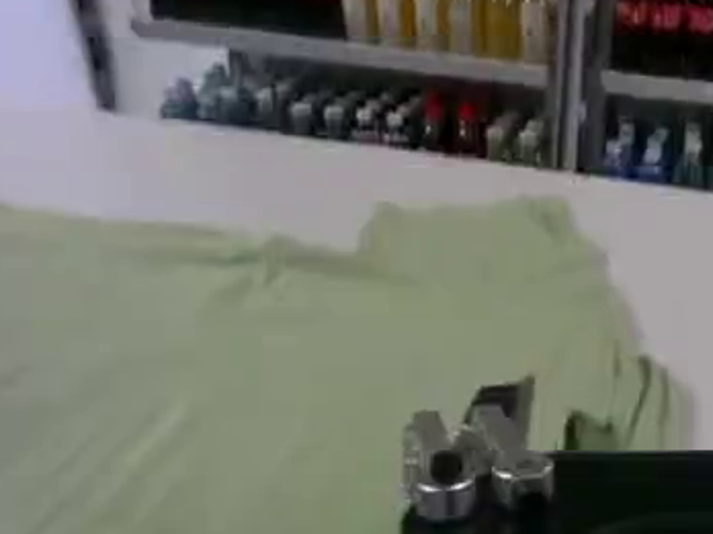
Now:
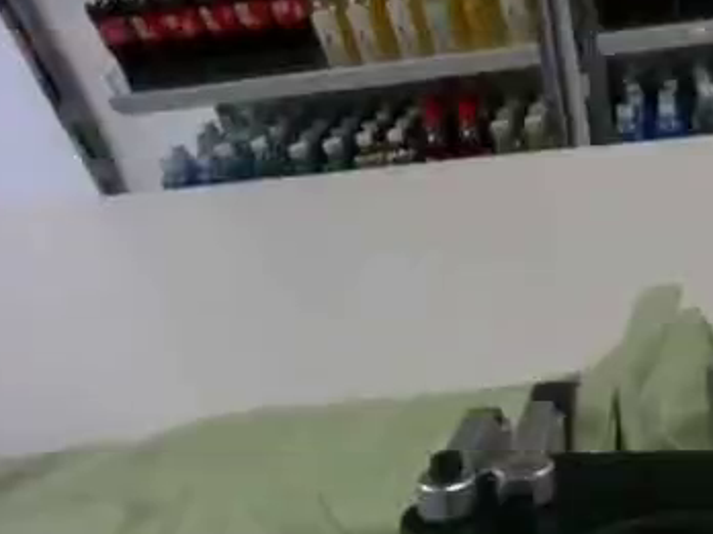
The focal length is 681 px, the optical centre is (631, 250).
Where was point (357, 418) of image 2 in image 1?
[302, 350]
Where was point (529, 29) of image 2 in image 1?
[542, 52]
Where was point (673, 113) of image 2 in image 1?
[657, 160]
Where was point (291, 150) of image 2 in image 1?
[293, 109]
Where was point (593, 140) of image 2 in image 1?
[579, 166]
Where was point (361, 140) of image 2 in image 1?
[361, 114]
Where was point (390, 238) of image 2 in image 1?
[366, 209]
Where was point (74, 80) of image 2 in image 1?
out of view
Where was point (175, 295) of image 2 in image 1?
[162, 214]
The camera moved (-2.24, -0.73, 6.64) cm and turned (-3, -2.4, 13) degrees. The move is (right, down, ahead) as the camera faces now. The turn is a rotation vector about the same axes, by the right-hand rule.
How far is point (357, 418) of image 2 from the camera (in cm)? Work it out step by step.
Same point in image 1: (302, 350)
Lens distortion: small
Corrected for the turn = (302, 350) rotated by (3, 2.4, -13) degrees = (365, 379)
Shift in y = 379 − 418 = -39 px
Pixels from centre = 379 − 250 = 129 px
Depth = (focal length × move down − pixels from centre × move ahead) ÷ shift = (681 × (-0.73) − 129 × 6.64) ÷ (-39) = (-497.13 − 856.56) ÷ (-39) = -1353.69 ÷ (-39) = 34.7 cm
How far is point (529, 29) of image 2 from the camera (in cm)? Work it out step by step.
Same point in image 1: (542, 52)
Lens distortion: small
Corrected for the turn = (542, 52) rotated by (3, 2.4, -13) degrees = (523, 37)
Shift in y = 37 − 29 = 8 px, too small to triangulate
Depth by eye ≈ 126.6 cm
